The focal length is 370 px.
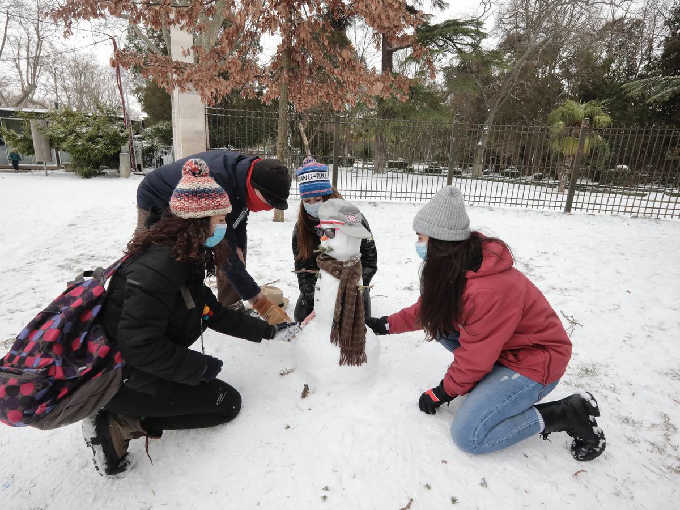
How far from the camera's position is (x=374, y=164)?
11.6 m

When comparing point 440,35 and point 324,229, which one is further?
point 440,35

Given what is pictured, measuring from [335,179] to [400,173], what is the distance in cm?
439

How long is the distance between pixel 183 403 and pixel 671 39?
23.0 m

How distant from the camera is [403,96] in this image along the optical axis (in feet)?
21.5

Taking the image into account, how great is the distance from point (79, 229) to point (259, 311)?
5.73m

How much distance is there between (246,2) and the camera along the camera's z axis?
15.3 ft

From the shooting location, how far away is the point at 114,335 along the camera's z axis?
1.80 meters

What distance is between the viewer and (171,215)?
1.95 meters

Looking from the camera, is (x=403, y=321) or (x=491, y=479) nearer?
(x=491, y=479)

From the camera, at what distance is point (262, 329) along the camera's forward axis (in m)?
2.39

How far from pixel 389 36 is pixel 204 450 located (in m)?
5.80

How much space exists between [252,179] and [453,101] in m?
27.0

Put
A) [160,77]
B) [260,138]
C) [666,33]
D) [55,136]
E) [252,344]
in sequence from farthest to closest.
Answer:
[666,33] > [55,136] > [260,138] > [160,77] > [252,344]

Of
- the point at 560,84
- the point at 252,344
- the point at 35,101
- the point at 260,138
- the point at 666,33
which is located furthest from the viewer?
the point at 35,101

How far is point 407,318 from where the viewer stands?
246 centimetres

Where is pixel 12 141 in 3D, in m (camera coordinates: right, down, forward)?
(-12.97, -4.50, 14.45)

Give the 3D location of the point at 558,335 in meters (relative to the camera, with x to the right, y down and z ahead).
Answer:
(1.19, 0.44, 2.02)

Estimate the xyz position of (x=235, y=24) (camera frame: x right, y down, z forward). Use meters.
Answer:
(-1.42, -3.13, 4.98)

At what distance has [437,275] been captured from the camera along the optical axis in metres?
2.02

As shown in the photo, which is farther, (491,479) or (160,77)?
(160,77)

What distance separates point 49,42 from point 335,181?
2915 cm

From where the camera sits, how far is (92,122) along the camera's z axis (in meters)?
14.1
